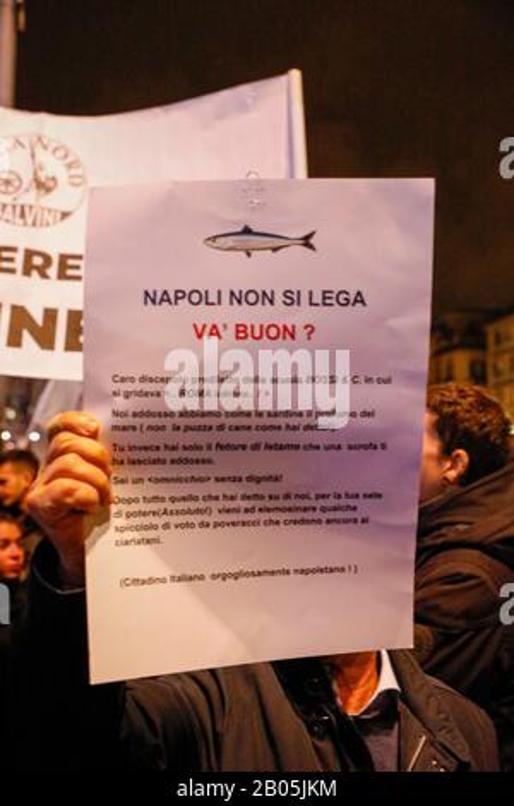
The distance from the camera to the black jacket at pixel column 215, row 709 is 60.4in.
